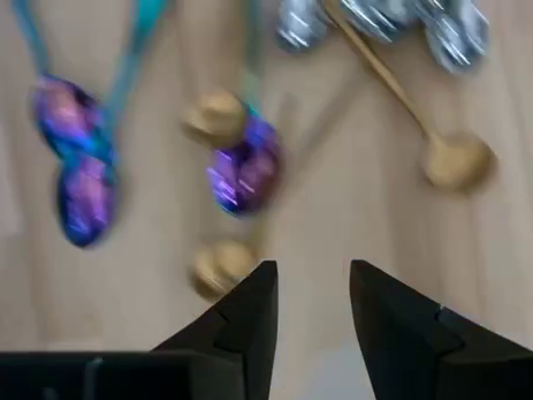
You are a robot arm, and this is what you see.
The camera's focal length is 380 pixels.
If the photo is cropped starting at the lower edge, would the iridescent utensil at pixel (x=75, y=121) be removed before the handle at pixel (x=37, y=40)?
Answer:
Yes.
If this photo were flipped left to right, which half would the handle at pixel (x=37, y=40) appear in, left or right?
Answer:
Right.
Gust hitting the handle at pixel (x=37, y=40) on its outward-facing side: would it move right or left in the photo?
Answer:
Right.
